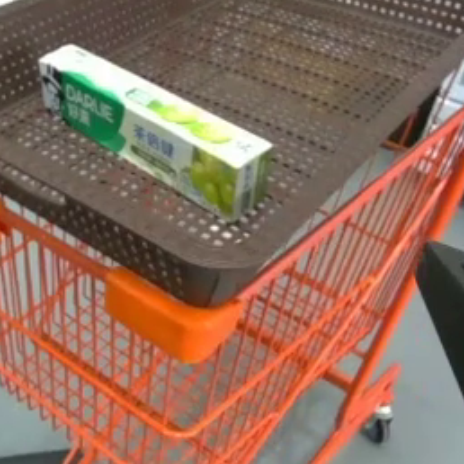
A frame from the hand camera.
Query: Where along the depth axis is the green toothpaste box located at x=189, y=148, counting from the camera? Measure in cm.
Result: 42.1 cm
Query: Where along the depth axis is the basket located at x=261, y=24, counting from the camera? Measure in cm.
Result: 65.9 cm
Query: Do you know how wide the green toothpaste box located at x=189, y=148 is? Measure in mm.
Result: 62 mm
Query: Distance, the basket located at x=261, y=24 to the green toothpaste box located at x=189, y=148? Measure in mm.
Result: 320 mm
